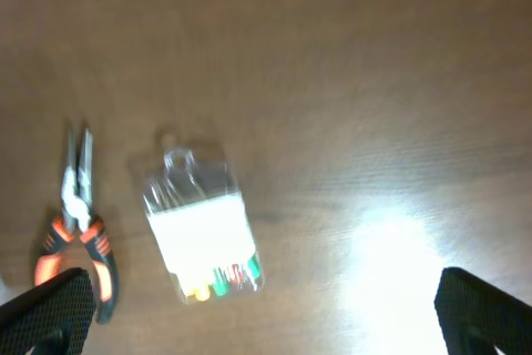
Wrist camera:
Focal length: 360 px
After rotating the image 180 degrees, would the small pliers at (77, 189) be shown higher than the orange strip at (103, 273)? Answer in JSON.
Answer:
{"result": "no"}
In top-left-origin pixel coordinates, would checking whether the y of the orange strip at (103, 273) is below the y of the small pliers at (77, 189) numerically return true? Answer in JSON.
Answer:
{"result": "no"}
